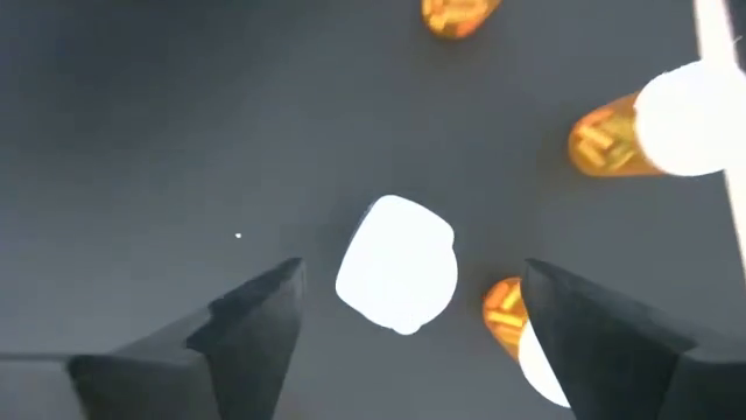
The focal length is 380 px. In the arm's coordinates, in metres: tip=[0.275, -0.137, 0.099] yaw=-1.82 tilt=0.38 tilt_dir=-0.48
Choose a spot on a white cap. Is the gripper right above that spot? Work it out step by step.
White cap: at (396, 263)
Where the gripper would land: (404, 274)
Error right in the image ≈ -0.002 m
Error up in the image ≈ 0.004 m
Image right, in the arm's axes = (cos(yaw), sin(yaw)) = (cos(-1.82), sin(-1.82)) = (-0.247, -0.969)
Image up, in the arm's axes = (-sin(yaw), cos(yaw)) = (0.969, -0.247)
Move = error right · image right + error up · image up = -0.002 · (-0.247, -0.969) + 0.004 · (0.969, -0.247) = (0.004, 0.001) m
Goal = tip + move = (0.275, -0.137) + (0.004, 0.001) = (0.279, -0.136) m
Distance to move = √(0.004² + 0.001²) = 0.004 m
Lined up (within 0.02 m)? 0.004 < 0.02, so yes
